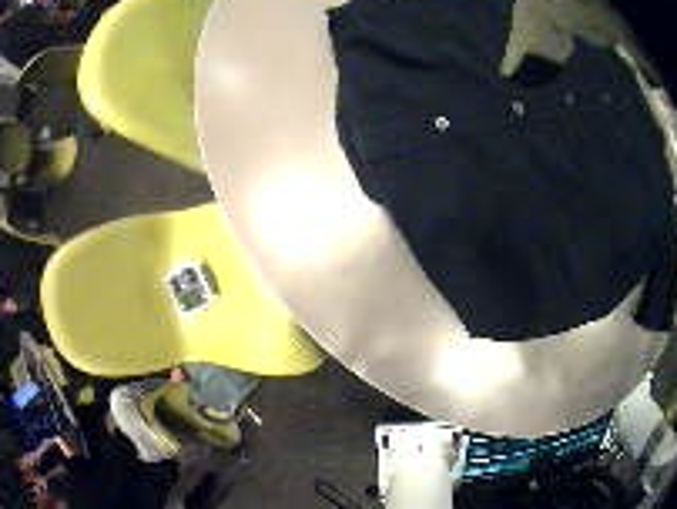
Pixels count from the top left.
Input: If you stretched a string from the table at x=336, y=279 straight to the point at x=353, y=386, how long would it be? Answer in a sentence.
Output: From the table at x=336, y=279 to the point at x=353, y=386 it is 1.025 m.
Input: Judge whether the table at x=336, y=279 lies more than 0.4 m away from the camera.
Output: no
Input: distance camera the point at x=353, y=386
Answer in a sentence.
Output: The point at x=353, y=386 is at a depth of 1.100 m.
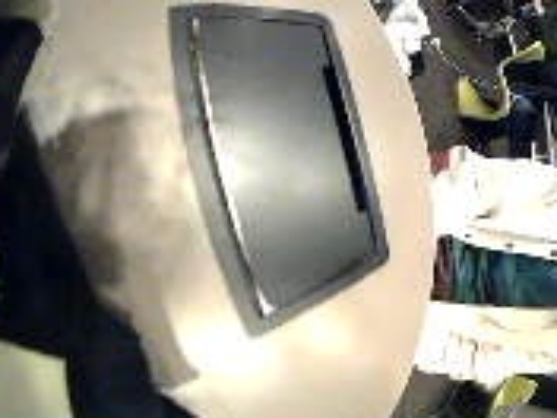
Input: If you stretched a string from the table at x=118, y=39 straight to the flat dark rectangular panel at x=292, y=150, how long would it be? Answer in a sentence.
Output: From the table at x=118, y=39 to the flat dark rectangular panel at x=292, y=150 it is 0.138 m.
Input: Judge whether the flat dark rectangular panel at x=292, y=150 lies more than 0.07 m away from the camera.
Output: yes
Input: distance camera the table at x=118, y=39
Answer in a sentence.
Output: The table at x=118, y=39 is at a depth of 0.112 m.
